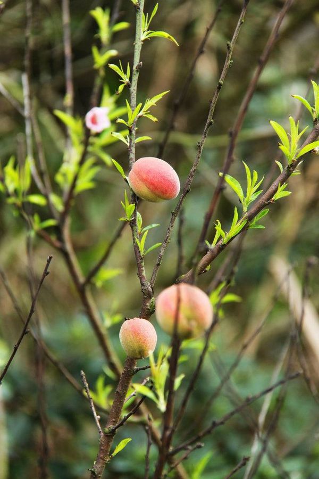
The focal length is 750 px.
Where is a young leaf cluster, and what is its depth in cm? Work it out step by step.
Position in the image: (159, 379)
Endpoints: (158, 407), (164, 346)
Span in the image = √((164 - 158)² + (407 - 346)²) = 61 px
Actual span ≈ 5.2 cm
Distance = focal length · actual span / span in the image = 750 · 5.2 / 61 = 63.9 cm
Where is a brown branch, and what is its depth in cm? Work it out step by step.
Position in the image: (233, 413)
Endpoints: (170, 454), (299, 371)
Span in the image = √((299 - 170)² + (454 - 371)²) = 153 px
Actual span ≈ 14.3 cm
Distance = focal length · actual span / span in the image = 750 · 14.3 / 153 = 70.1 cm
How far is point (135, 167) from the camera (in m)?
0.639
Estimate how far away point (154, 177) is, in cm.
63.8
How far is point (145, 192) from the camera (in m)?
0.639
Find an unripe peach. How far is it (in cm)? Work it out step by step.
Position in the image: (186, 309)
Endpoints: (158, 297), (210, 324)
Span in the image = √((210 - 158)² + (324 - 297)²) = 59 px
Actual span ≈ 4.4 cm
Distance = focal length · actual span / span in the image = 750 · 4.4 / 59 = 55.9 cm
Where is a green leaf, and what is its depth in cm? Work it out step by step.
Position in the image: (161, 35)
Endpoints: (146, 32), (178, 44)
Span in the image = √((178 - 146)² + (44 - 32)²) = 34 px
Actual span ≈ 3.1 cm
Distance = focal length · actual span / span in the image = 750 · 3.1 / 34 = 68.4 cm
